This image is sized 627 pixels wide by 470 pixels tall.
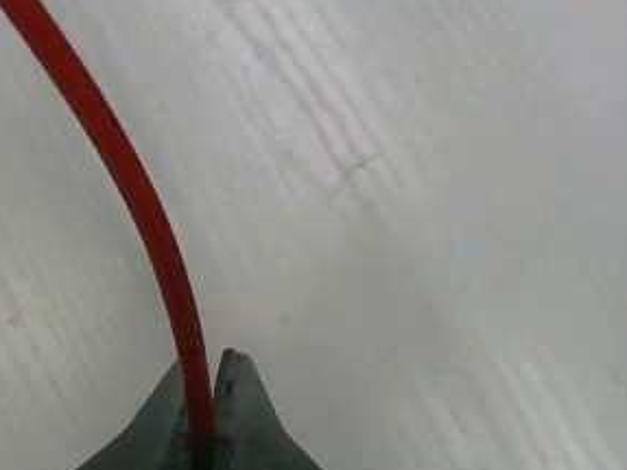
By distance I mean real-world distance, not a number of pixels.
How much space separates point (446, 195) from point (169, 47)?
0.062 meters

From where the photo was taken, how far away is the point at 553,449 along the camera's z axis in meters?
0.171

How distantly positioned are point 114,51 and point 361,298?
6.8cm

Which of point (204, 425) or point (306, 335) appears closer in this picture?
point (204, 425)

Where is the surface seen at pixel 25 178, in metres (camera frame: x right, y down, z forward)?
(-0.057, -0.011, 0.167)

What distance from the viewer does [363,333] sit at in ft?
0.556

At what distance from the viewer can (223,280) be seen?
0.552 ft

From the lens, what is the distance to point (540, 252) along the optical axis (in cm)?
17.2

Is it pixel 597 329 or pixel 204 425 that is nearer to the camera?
pixel 204 425

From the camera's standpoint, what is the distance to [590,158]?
173mm

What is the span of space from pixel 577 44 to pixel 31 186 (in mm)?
110

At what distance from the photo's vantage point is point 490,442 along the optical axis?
17.0cm

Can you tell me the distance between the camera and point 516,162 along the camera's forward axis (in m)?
0.172

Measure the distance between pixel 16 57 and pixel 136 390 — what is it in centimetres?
7.0

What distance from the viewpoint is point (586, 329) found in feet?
0.565

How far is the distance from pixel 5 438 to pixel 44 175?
0.052 metres

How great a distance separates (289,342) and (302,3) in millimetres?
66

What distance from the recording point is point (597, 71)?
0.570 feet

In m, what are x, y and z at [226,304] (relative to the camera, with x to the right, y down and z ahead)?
(-0.017, 0.014, 0.168)

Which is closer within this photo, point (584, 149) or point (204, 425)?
point (204, 425)

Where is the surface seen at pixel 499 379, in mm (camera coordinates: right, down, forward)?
(36, 28, 171)
